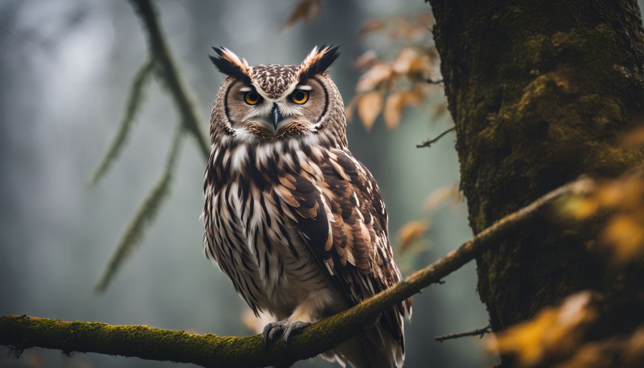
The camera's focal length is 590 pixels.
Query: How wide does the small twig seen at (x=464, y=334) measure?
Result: I'd estimate 6 millimetres.
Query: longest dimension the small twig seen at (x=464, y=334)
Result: 70 millimetres.
